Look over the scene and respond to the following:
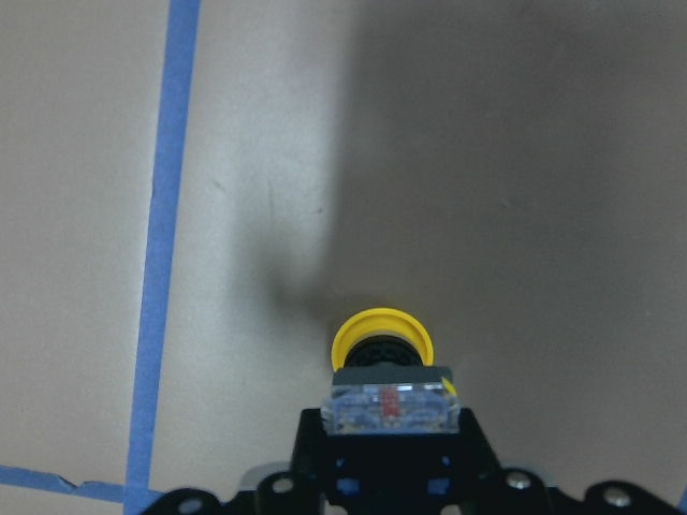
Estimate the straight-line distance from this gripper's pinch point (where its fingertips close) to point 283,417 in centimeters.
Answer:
6.2

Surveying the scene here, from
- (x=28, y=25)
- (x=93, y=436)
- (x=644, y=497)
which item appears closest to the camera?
(x=644, y=497)

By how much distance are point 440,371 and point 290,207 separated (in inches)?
3.21

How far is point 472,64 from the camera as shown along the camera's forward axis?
171 mm

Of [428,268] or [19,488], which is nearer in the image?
[428,268]

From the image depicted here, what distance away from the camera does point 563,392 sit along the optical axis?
0.207 metres

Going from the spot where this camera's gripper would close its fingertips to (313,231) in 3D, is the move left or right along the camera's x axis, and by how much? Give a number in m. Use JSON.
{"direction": "left", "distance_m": 0.025}

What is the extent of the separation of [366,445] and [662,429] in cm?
15.6

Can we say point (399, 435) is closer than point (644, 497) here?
No

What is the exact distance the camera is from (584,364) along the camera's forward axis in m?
0.203

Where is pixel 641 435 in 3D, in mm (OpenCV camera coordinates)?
(126, 75, 213)

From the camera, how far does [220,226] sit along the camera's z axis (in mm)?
185

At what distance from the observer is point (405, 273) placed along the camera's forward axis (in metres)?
0.191

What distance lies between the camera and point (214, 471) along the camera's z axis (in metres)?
0.215

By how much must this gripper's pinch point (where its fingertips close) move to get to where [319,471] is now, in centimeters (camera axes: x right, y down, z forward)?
(-1.9, -0.3, -3.3)

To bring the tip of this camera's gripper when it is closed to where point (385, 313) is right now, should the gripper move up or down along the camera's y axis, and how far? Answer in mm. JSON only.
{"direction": "up", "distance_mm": 36}

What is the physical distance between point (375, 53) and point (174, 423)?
166mm

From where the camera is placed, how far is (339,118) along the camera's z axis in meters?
0.176

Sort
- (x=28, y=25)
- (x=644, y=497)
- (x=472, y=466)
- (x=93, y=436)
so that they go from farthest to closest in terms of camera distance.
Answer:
(x=93, y=436)
(x=28, y=25)
(x=472, y=466)
(x=644, y=497)

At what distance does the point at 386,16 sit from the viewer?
16.7cm

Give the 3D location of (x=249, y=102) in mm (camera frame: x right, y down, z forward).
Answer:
(-34, -55, 174)

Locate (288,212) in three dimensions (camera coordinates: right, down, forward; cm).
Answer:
(-2.2, -1.7, 18.4)

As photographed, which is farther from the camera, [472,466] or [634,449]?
[634,449]

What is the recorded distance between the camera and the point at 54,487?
0.216 m

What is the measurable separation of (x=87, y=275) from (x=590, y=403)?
0.686 feet

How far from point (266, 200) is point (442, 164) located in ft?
0.215

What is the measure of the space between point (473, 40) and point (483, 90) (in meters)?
0.017
